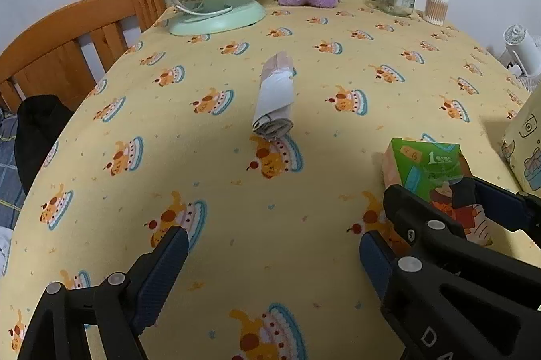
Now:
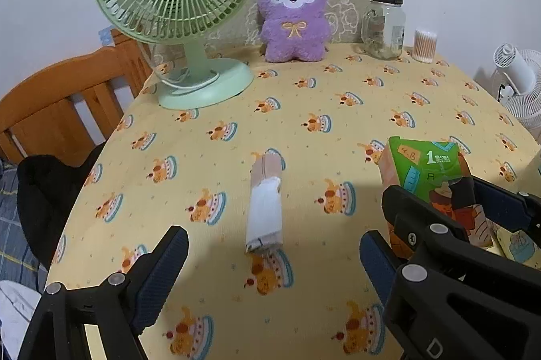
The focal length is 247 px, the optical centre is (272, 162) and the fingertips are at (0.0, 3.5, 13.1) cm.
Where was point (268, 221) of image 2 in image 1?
[279, 99]
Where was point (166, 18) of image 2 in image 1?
out of view
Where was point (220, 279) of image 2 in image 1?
[220, 163]
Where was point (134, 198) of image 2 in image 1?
[137, 99]
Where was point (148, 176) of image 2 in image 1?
[154, 81]
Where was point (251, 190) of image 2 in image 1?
[261, 84]
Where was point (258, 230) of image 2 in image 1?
[268, 106]
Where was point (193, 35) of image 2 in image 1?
out of view
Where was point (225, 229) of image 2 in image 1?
[231, 118]
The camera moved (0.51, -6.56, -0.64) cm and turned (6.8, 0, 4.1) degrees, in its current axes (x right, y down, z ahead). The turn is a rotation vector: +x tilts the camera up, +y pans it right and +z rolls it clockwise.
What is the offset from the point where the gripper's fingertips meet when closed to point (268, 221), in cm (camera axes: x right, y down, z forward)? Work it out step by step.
In image 1: (279, 99)
Lens distortion: small
Corrected for the turn = (279, 99) rotated by (-6.8, 0, -4.1) degrees = (275, 129)
Parallax in y = 129 - 221 = -92 px
Pixels from centre = 129 - 162 = -33 px
Depth = (focal length * move down - pixels from centre * move ahead) / parallax = (247 * (-6.56) - (-33) * (-0.64)) / (-92) = (-1620.32 - 21.12) / (-92) = -1641.44 / (-92) = 17.8 cm
Right of the camera = (x - centre x) * depth / focal length = (268 - 272) * 17.8 / 247 = -0.3 cm
Down from the camera = (y - centre y) * depth / focal length = (221 - 162) * 17.8 / 247 = 4.3 cm
Offset = (right, down, depth) - fingertips = (-0.3, 4.3, 17.8) - (0.0, 3.5, 13.1) = (-0.3, 0.8, 4.7) cm
Would the fingertips close on that exact spot? no
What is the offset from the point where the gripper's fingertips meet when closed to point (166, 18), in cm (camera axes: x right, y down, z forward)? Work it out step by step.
In image 1: out of view, so can't triangulate
Depth: about 22.4 cm
Right of the camera: about -11.9 cm
Down from the camera: about -16.4 cm
Offset = (right, down, depth) - fingertips = (-11.9, -16.4, 22.4) - (0.0, 3.5, 13.1) = (-11.9, -19.9, 9.3) cm
Would the fingertips close on that exact spot? no
